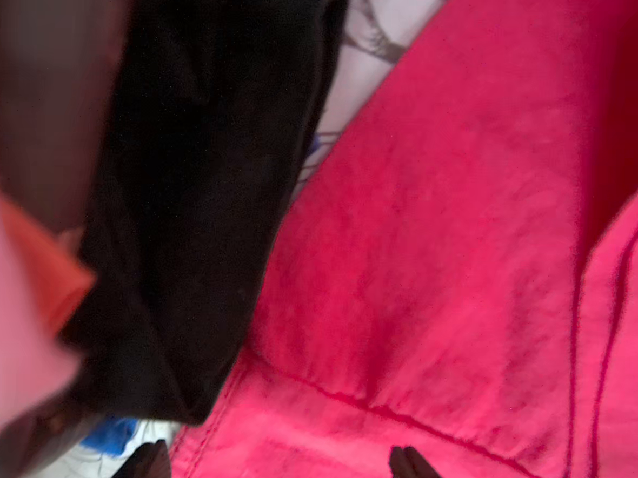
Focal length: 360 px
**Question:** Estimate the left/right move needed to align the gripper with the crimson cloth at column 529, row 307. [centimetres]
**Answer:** Estimate: 7 centimetres to the right.

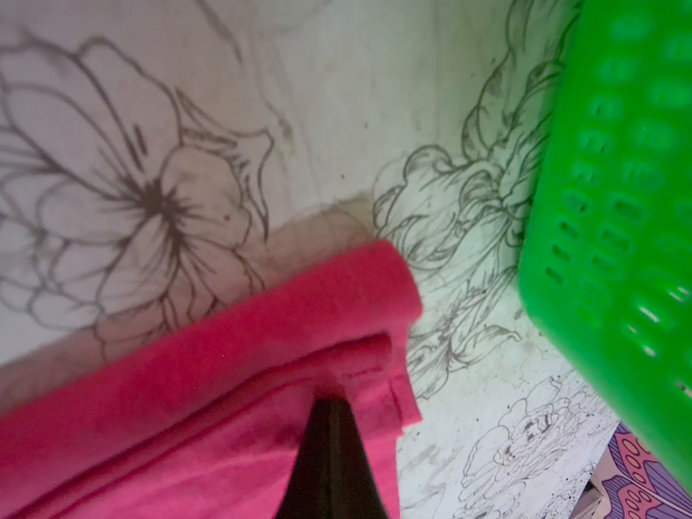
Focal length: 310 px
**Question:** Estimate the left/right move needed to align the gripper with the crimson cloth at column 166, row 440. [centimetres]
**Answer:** Estimate: 4 centimetres to the left.

